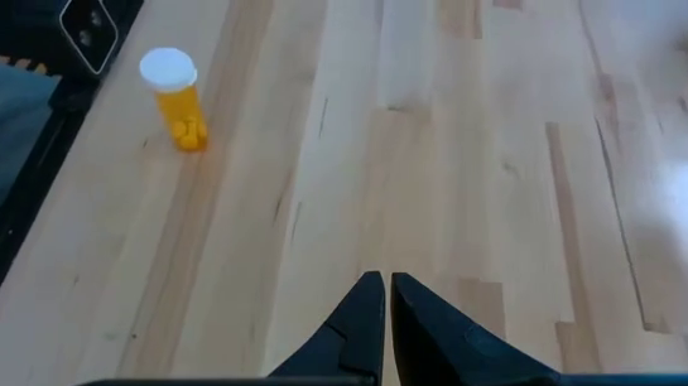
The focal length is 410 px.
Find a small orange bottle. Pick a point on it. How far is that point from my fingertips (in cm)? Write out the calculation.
Where the fingertips would meet: at (397, 300), depth ≈ 10.9 cm
Small orange bottle: at (169, 73), depth ≈ 21.1 cm
Ahead = object depth - fingertip depth = 21.1 - 10.9 = 10.2 cm
Right of the fingertips ≈ -10.7 cm
Down from the fingertips ≈ -10.0 cm
Distance = √(ahead² + right² + down²) = √(10.2² + (-10.7)² + (-10.0)²) = 17.8 cm
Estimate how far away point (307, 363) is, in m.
0.06
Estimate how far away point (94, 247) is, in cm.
22.8
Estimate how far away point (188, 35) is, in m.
0.31
